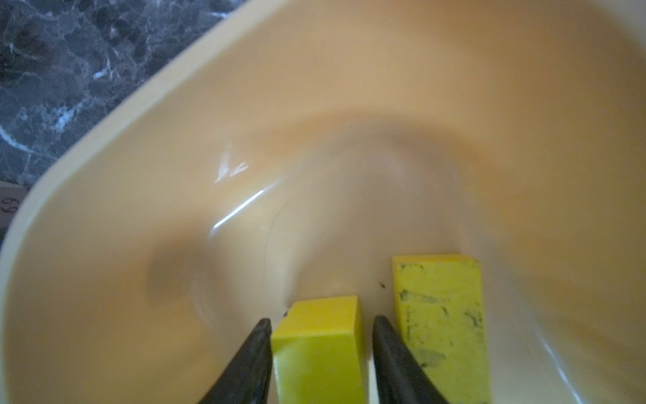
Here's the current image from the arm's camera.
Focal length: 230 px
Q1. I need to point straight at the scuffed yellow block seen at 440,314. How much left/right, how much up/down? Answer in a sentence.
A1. The lateral and vertical move bringing the gripper in line with the scuffed yellow block seen at 440,314 is 1.7 inches right and 0.6 inches up.

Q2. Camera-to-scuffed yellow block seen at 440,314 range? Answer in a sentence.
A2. The distance between the lens and the scuffed yellow block seen at 440,314 is 3.3 inches.

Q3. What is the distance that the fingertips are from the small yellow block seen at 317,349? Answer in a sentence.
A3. From the fingertips, the distance to the small yellow block seen at 317,349 comes to 0.8 inches.

